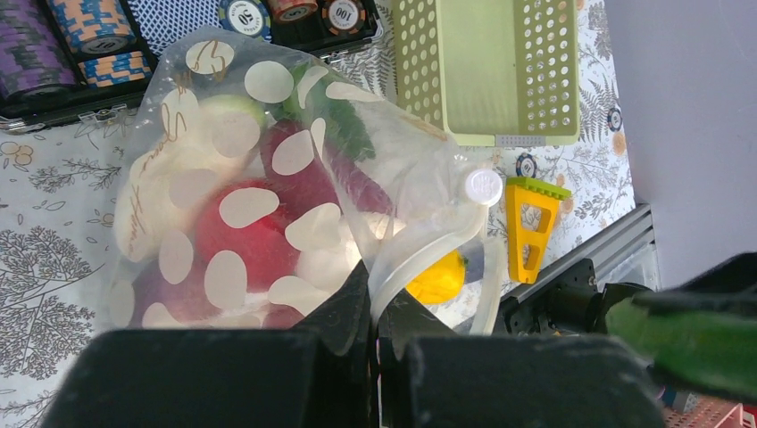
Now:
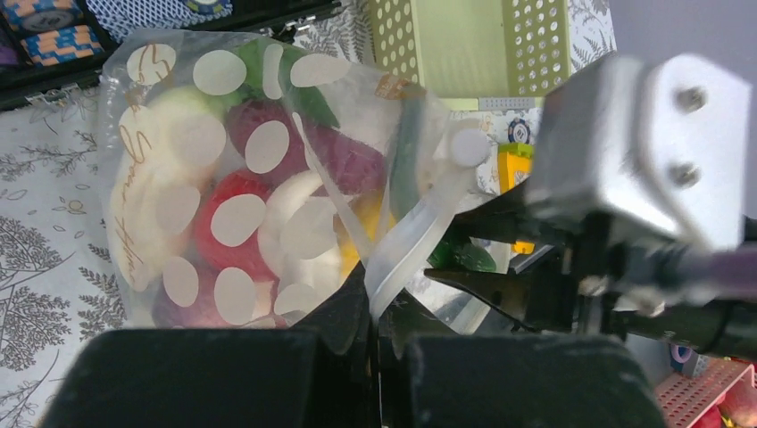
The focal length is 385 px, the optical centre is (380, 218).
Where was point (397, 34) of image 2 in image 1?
[422, 71]
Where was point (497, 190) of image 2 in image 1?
[504, 220]
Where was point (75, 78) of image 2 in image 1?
[124, 100]
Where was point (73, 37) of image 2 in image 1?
[128, 61]
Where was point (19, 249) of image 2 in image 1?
[52, 258]
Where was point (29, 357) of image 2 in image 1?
[51, 366]
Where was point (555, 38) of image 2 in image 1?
[565, 82]
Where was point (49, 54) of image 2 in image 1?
[105, 77]
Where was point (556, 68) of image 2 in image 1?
[565, 109]
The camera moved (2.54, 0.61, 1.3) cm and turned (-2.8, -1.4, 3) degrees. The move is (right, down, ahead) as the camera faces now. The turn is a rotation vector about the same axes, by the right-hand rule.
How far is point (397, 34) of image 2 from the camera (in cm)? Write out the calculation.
In image 1: (422, 71)
Lens distortion: small
Corrected for the turn = (422, 71) rotated by (2.8, 1.4, -3) degrees = (424, 46)
Parallax in x = 424 - 397 = 27 px
Pixels from centre = 424 - 380 = 44 px
Depth = (focal length · move right - pixels from centre · move ahead) / parallax = (385 · 2.54 - 44 · 1.3) / 27 = (977.9 - 57.2) / 27 = 920.7 / 27 = 34.1 cm
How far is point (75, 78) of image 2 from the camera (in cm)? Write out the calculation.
In image 1: (124, 100)
Lens distortion: small
Corrected for the turn = (124, 100) rotated by (2.8, 1.4, -3) degrees = (127, 95)
Parallax in x = 127 - 75 = 52 px
Pixels from centre = 127 - 380 = -253 px
Depth = (focal length · move right - pixels from centre · move ahead) / parallax = (385 · 2.54 - (-253) · 1.3) / 52 = (977.9 - (-328.9)) / 52 = 1306.8 / 52 = 25.1 cm
